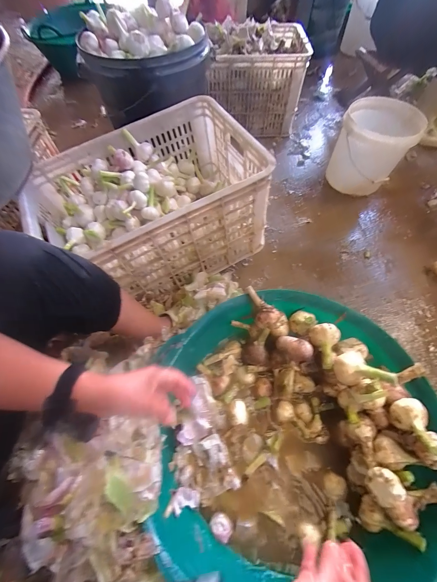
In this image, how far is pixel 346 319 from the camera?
53.0 cm

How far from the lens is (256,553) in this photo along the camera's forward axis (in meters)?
0.43

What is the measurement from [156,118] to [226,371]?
66.3 cm

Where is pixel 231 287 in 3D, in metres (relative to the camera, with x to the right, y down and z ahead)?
(0.037, -0.010, 0.676)

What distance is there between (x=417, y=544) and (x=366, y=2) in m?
2.45

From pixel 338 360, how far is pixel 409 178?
0.96 metres

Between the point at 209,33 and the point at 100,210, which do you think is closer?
the point at 100,210

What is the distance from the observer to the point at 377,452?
429 mm

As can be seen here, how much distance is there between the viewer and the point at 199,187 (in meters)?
0.74

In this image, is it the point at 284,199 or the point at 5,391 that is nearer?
the point at 5,391

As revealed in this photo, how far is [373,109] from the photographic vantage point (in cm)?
84.5

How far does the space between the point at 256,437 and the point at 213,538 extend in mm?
177

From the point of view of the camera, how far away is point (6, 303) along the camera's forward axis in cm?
33.0

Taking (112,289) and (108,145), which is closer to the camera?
(112,289)

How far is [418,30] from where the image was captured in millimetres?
1139

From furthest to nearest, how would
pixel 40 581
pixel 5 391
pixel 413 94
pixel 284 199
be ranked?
1. pixel 413 94
2. pixel 284 199
3. pixel 40 581
4. pixel 5 391

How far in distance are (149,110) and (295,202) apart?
580 mm

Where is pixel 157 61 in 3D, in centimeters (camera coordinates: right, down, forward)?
(-16.5, -61.9, 65.1)

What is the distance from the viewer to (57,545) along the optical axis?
34.5 centimetres

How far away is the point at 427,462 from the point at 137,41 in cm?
115.1

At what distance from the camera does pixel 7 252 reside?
0.32m

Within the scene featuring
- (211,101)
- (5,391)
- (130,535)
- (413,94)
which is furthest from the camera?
(413,94)

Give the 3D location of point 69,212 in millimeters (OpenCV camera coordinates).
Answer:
(-413, -217, 669)
